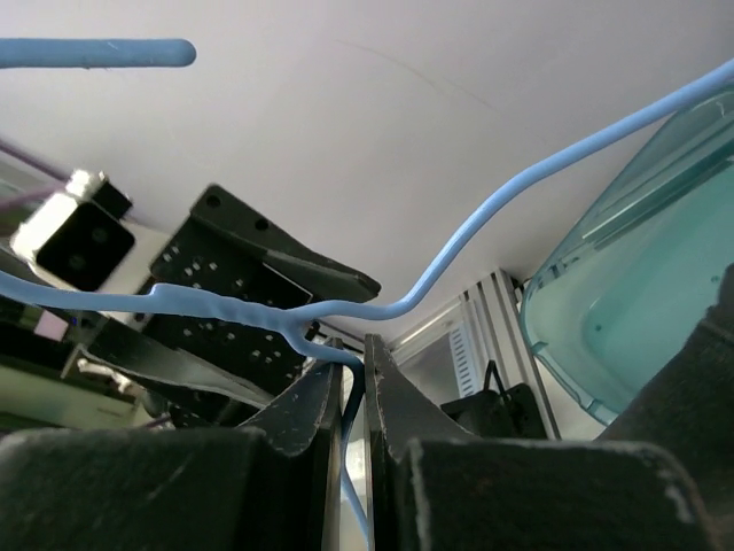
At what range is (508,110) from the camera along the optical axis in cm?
54.4

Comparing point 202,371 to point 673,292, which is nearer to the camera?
point 202,371

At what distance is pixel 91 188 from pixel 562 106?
51.5 centimetres

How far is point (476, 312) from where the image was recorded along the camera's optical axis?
743mm

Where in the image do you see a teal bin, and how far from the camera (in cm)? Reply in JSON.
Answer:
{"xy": [642, 288], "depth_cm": 53.9}

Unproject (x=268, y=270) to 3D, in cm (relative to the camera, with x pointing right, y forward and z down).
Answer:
(-5.7, 26.0, -0.5)

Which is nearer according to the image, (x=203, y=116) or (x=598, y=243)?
(x=203, y=116)

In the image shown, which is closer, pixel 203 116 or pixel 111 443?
pixel 111 443

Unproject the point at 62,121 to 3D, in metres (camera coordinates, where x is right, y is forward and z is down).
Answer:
(-0.373, 0.545, -0.194)

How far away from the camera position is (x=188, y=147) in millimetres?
575

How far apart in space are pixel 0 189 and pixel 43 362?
4269mm

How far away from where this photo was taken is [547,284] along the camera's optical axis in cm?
66.2

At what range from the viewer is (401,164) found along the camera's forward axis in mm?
598

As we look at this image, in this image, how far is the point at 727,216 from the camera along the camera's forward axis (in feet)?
1.630

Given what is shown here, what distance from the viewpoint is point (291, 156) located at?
58.7cm

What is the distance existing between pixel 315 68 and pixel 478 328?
45.2 cm

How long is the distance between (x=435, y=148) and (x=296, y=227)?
0.234m

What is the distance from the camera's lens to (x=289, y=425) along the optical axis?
2.96 inches
